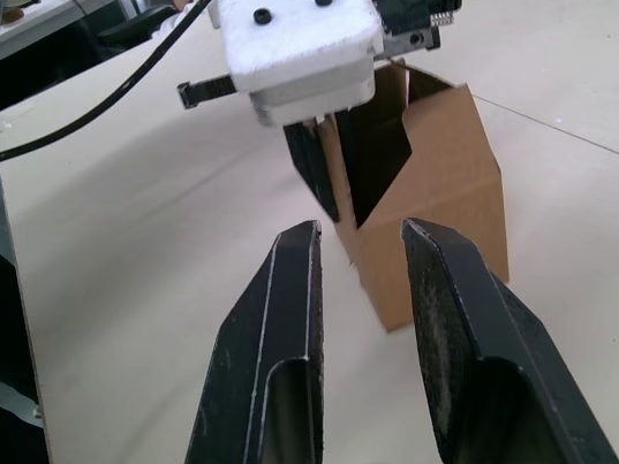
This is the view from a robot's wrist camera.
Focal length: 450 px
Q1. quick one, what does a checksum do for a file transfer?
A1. It lets you check that the received data matches what was sent, so corruption can be detected.

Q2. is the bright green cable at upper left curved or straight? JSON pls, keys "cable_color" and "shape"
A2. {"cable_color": "black, not bright green", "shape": "curved"}

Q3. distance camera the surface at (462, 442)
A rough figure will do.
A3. Roughly 68 mm

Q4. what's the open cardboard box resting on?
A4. The box is on a pale, off-white tabletop.

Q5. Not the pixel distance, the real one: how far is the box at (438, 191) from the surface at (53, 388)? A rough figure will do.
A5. Roughly 257 mm

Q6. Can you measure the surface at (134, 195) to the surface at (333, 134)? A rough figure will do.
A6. Roughly 276 mm

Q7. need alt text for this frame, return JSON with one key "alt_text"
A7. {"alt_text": "Wrist camera view past two dark gripper fingers, with a second white and black gripper at an open brown cardboard box on a pale table."}

